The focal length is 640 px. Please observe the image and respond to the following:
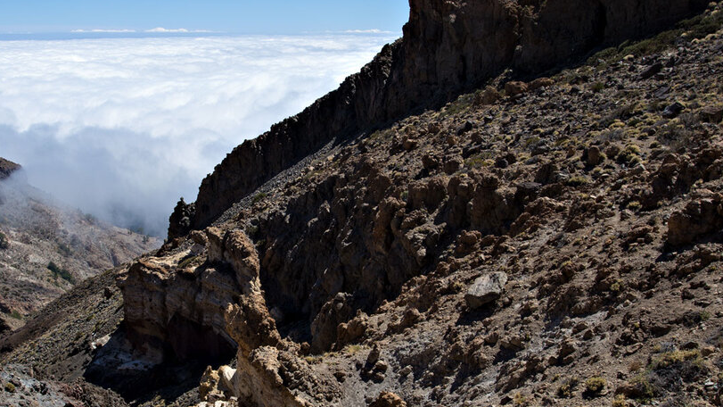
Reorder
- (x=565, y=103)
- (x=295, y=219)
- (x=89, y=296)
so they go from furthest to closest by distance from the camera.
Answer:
(x=89, y=296)
(x=295, y=219)
(x=565, y=103)

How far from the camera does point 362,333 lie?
1545 centimetres

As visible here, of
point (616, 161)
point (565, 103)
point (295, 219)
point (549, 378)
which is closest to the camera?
point (549, 378)

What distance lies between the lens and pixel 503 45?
2756 centimetres

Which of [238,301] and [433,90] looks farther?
[433,90]

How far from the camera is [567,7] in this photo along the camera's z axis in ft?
85.9

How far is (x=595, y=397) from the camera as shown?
29.4 feet

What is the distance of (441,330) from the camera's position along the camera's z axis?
1332 centimetres

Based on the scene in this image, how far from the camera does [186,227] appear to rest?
152ft

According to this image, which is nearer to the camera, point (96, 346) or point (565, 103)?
point (565, 103)

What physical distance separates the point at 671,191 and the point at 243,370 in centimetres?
982

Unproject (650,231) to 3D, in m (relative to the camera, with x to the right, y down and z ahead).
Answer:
(5.06, 0.53, 12.04)

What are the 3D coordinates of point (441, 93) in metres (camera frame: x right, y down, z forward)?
(3.44, -4.86, 29.31)

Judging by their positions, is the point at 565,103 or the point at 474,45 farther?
the point at 474,45

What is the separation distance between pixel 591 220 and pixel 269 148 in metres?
31.0

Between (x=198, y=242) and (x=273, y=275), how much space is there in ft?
17.1

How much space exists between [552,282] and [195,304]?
1773 cm

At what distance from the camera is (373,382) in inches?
504

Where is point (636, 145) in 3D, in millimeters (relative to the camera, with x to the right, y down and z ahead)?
(6331, -1328, 15861)

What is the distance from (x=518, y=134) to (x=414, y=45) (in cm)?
1250

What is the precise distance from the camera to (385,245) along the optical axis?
18.9m

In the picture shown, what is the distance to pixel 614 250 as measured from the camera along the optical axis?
12.3m

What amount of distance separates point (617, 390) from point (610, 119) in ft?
36.9
